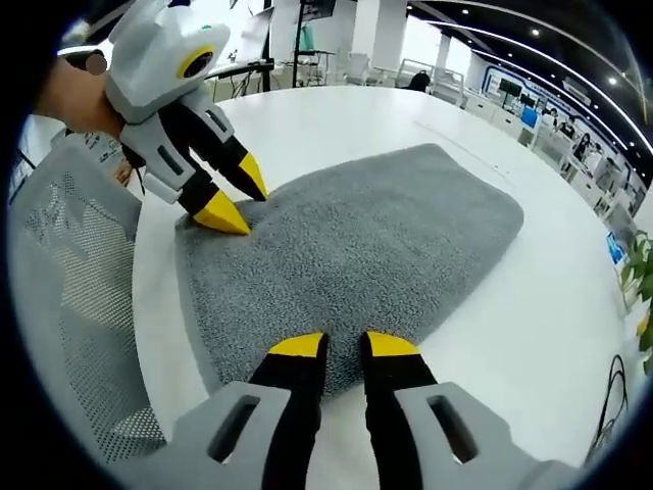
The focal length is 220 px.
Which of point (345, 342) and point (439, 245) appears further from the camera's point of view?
point (439, 245)

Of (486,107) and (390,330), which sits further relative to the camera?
(486,107)

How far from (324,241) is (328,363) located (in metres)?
0.09

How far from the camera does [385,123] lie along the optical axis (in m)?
0.41

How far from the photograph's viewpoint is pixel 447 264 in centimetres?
16.0

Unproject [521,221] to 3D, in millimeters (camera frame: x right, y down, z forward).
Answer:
(239, -24, 205)

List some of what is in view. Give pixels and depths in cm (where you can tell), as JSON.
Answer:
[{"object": "grey mesh chair", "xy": [70, 307]}, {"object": "towel", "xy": [377, 246], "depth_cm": 16.8}]

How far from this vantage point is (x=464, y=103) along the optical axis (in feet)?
6.50

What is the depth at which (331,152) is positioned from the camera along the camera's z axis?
28.9 centimetres

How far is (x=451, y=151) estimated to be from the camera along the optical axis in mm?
353

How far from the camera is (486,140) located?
484 millimetres

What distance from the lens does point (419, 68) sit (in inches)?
81.28

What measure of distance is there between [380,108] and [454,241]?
1.572ft

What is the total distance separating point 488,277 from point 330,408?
0.17m

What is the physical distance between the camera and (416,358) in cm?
8.0

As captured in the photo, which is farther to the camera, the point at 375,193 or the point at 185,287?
the point at 375,193

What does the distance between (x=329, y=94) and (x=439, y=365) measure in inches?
28.67

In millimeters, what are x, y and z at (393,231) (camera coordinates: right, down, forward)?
(47, -7, 180)
